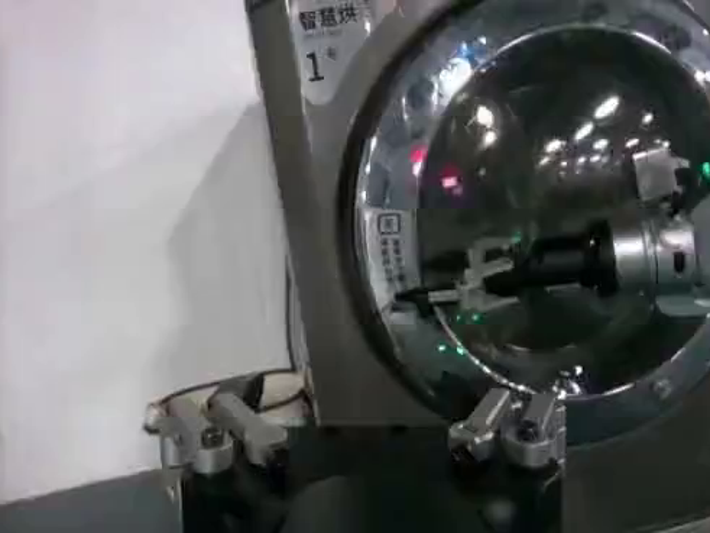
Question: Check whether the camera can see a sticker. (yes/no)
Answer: yes

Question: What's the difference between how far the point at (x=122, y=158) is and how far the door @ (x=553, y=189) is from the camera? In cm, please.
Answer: 60.1

